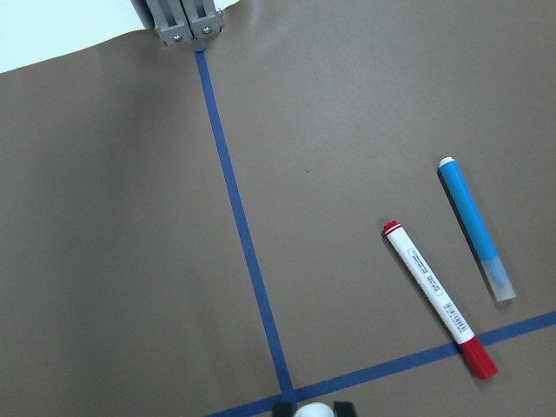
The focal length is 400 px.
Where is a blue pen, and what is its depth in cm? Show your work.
Pixel: (500, 286)
Opposite edges: (444, 158), (506, 298)
Apparent size = √((506 − 444)² + (298 − 158)²) = 153 px
Physical size ≈ 13.2 cm
Distance = focal length × physical size ÷ apparent size = 400 × 13.2 ÷ 153 = 34.5 cm
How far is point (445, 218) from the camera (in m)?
0.36
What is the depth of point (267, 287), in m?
0.35
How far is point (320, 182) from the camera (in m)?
0.38
